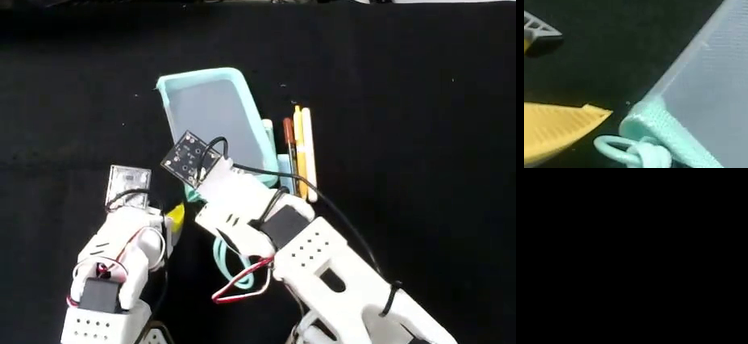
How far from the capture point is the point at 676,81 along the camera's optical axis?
0.697 ft

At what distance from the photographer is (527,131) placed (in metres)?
0.128

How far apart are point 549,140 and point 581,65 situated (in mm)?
85

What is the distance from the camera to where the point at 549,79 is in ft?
0.687

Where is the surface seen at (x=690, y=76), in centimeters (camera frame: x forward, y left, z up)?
(21.4, -3.2, 0.5)

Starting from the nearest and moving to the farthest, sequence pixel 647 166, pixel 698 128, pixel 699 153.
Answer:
pixel 647 166 → pixel 699 153 → pixel 698 128

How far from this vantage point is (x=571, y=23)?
21.9 cm

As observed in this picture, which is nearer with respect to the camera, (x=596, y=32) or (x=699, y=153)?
(x=699, y=153)

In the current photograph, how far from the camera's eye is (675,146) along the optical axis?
0.510 feet

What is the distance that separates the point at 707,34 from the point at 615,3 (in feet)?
0.186

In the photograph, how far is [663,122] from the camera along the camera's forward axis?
0.156 meters

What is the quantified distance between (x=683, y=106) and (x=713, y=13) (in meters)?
0.061

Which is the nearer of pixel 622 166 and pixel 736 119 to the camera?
pixel 622 166

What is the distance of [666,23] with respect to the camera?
0.729 feet

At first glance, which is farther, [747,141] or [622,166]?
[747,141]

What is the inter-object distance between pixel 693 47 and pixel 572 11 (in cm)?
7.2

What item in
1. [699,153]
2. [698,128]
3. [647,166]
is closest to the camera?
[647,166]

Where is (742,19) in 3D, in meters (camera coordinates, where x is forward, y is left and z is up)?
(0.226, -0.065, 0.040)

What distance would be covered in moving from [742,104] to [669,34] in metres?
0.060

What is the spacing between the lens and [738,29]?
0.224 metres

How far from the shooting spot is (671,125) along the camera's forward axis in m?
0.159

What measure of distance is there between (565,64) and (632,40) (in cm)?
4.0

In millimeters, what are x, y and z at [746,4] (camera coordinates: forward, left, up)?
(229, -68, 49)
